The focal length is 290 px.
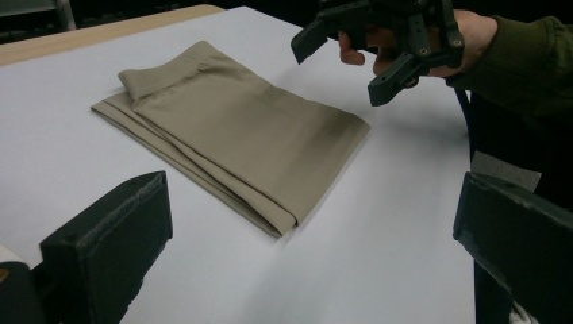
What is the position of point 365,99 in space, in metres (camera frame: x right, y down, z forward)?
(0.116, -0.093, 0.431)

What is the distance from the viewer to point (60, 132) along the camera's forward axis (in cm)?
26.4

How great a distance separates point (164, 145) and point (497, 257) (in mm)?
263

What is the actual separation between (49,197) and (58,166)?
0.03m

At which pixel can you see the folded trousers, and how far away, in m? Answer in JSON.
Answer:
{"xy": [235, 135], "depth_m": 0.296}

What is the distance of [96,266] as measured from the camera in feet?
0.18

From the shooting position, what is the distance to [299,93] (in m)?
0.40

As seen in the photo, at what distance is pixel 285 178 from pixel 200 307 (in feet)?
0.41

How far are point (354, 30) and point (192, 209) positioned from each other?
224 mm

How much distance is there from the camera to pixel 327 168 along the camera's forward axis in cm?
29.1

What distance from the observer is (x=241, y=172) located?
0.26m

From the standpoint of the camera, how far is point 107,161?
25.0 centimetres

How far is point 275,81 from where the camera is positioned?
1.364 ft

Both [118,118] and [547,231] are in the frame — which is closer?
[547,231]

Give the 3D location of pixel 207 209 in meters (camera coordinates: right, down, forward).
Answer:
(-0.063, 0.038, 0.235)

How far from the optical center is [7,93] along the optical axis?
0.29 metres

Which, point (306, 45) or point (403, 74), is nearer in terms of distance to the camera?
point (403, 74)

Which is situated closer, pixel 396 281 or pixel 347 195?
pixel 396 281
